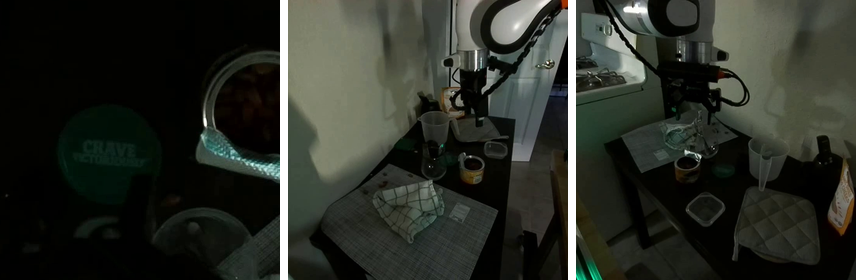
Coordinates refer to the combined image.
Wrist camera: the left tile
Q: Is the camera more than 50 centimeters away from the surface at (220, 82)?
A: No
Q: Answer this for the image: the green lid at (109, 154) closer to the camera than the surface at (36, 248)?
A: No
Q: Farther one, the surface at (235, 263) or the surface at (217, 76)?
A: The surface at (235, 263)
